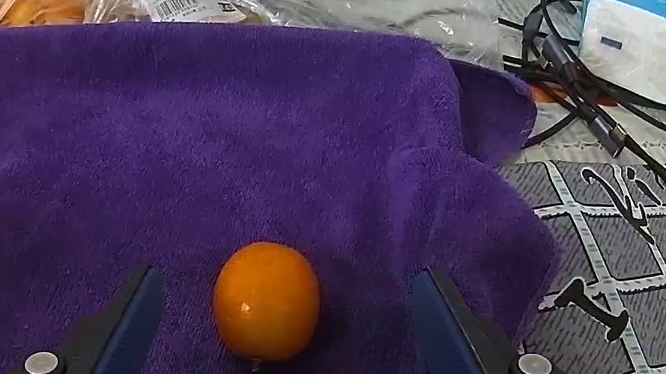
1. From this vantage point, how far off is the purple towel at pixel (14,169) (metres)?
Approximately 0.193 metres.
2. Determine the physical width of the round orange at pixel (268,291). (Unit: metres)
It measures about 0.030 metres.
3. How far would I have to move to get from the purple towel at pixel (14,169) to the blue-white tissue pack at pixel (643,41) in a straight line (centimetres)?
Roughly 35.9 centimetres.
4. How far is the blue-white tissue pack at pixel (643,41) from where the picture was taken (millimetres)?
It's 217 millimetres away.
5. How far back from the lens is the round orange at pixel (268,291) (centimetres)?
Approximately 12.2 centimetres.
